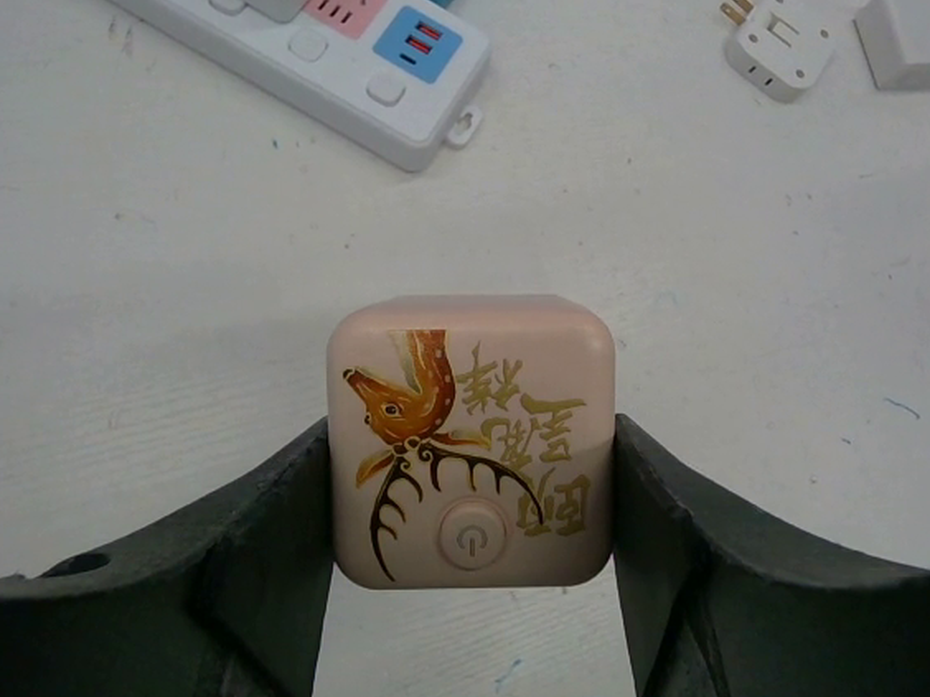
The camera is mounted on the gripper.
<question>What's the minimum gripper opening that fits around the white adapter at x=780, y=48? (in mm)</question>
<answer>around 73 millimeters</answer>
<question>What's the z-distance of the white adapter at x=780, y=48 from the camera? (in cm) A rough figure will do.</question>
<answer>around 39 centimeters</answer>
